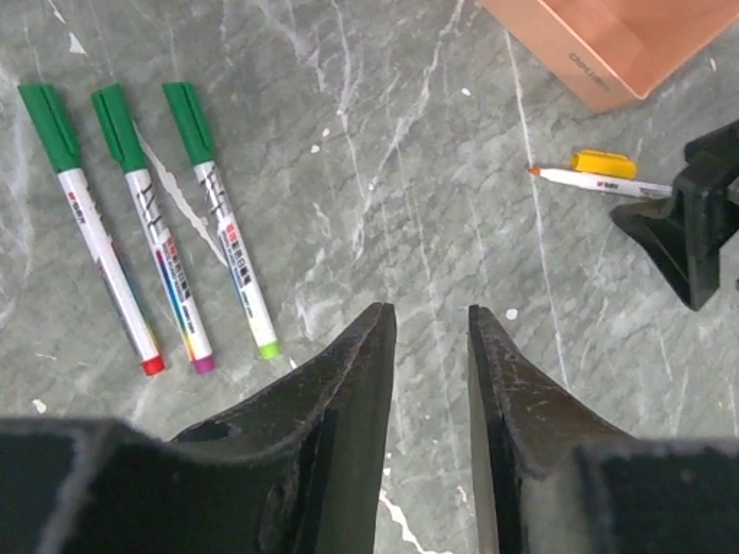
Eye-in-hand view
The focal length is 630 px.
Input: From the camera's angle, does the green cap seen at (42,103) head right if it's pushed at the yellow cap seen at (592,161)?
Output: Yes.
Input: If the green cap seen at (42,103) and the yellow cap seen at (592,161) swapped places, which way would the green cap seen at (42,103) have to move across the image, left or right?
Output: Right.
